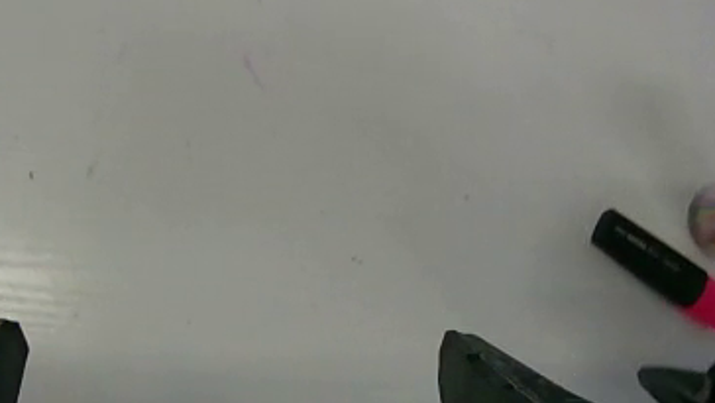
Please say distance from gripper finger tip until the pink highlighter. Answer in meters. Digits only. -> 0.374
